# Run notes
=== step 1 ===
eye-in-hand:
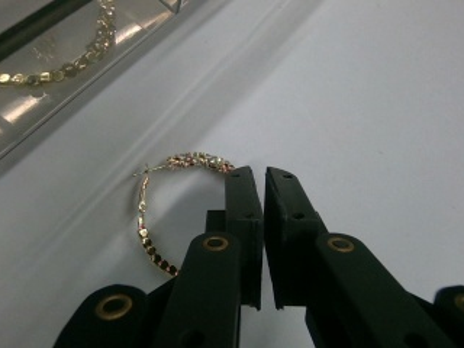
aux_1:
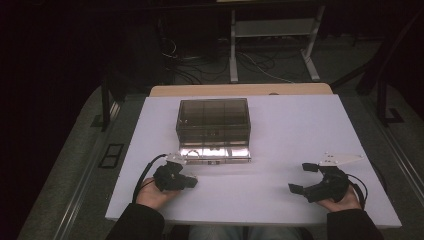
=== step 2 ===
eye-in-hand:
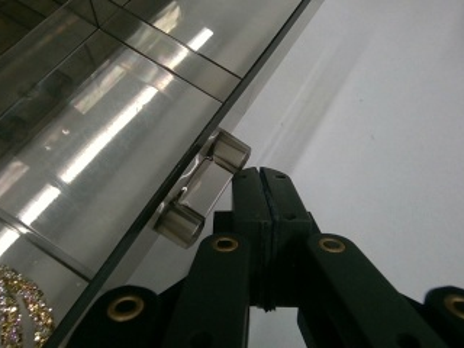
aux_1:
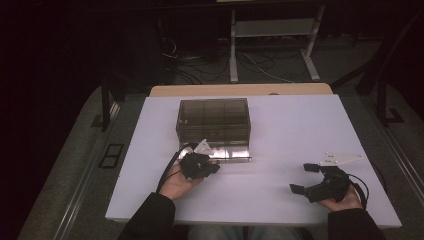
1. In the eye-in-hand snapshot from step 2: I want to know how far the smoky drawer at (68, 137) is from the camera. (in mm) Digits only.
145
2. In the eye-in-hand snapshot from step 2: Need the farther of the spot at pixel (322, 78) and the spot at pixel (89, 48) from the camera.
spot at pixel (322, 78)
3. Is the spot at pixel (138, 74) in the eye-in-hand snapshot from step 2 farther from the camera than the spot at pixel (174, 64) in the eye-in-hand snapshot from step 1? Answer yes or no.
yes
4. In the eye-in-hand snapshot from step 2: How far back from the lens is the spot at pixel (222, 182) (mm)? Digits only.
91
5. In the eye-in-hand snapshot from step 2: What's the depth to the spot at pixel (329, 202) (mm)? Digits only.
143
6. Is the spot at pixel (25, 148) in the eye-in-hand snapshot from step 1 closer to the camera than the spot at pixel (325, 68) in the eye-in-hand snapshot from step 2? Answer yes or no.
yes
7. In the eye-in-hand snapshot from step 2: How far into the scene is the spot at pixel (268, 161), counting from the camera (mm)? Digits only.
149
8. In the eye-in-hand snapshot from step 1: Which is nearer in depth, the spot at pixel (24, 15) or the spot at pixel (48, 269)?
spot at pixel (48, 269)
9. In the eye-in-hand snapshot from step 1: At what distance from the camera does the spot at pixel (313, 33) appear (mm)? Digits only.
156
